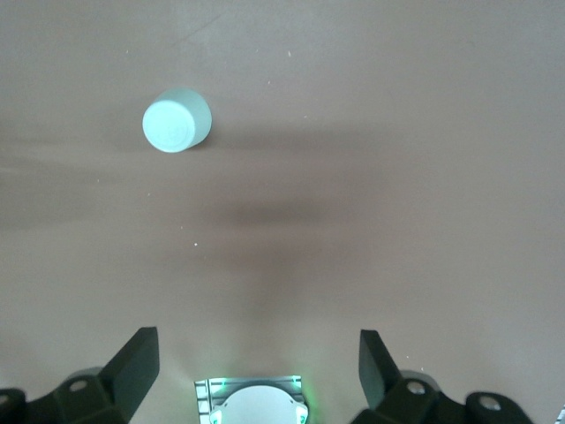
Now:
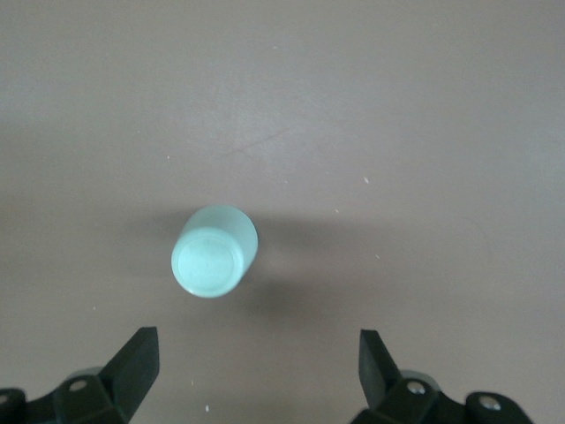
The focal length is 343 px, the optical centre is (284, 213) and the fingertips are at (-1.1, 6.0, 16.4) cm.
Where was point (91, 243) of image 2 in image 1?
[82, 130]
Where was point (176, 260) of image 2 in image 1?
[145, 125]
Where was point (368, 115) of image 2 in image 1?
out of view
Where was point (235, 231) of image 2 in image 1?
[189, 104]
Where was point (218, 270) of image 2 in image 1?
[178, 131]
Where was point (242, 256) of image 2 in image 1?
[193, 120]
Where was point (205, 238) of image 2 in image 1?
[165, 108]
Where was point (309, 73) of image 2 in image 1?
out of view
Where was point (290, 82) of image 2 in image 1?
out of view
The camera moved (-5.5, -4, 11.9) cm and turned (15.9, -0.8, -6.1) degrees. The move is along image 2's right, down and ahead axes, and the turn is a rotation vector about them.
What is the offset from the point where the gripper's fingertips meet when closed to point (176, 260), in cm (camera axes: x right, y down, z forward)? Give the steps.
In image 1: (145, 125)
Lens distortion: small
Without the rotation = (145, 125) rotated by (-15.9, 0.8, 6.1) degrees = (160, 209)
Parallax in y = 209 - 260 = -51 px
Pixels from centre = 209 - 213 = -4 px
Depth = (focal length * move down - pixels from centre * move ahead) / parallax = (343 * (-4) - (-4) * 11.9) / (-51) = (-1372 - (-47.6)) / (-51) = -1324.4 / (-51) = 26.0 cm
Right of the camera = (x - centre x) * depth / focal length = (176 - 284) * 26.0 / 343 = -8.2 cm
Down from the camera = (y - centre y) * depth / focal length = (260 - 213) * 26.0 / 343 = 3.6 cm
From the fingertips = (right, down, depth) - fingertips = (-8.2, 3.6, 26.0) - (-1.1, 6.0, 16.4) = (-7.1, -2.4, 9.6) cm
Between the fingers? no
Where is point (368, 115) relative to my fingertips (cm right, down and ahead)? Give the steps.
In image 1: out of view, so can't triangulate
Estimated depth ~ 33.4 cm
Right of the camera = (x - centre x) * depth / focal length = (368 - 284) * 33.4 / 343 = 8.2 cm
Down from the camera = (y - centre y) * depth / focal length = (115 - 213) * 33.4 / 343 = -9.5 cm
From the fingertips = (right, down, depth) - fingertips = (8.2, -9.5, 33.4) - (-1.1, 6.0, 16.4) = (9.3, -15.5, 17.0) cm
Between the fingers? no
